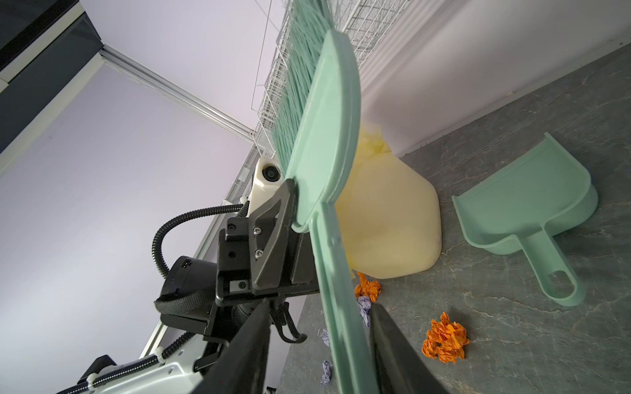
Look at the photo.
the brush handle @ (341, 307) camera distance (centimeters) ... 8.7
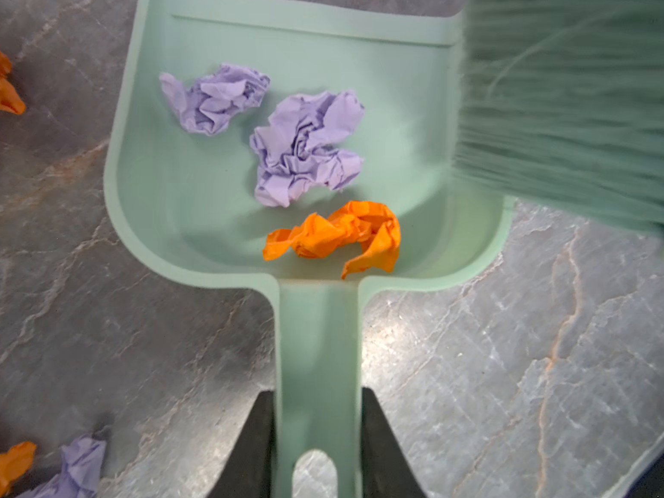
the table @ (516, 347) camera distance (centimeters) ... 18.0
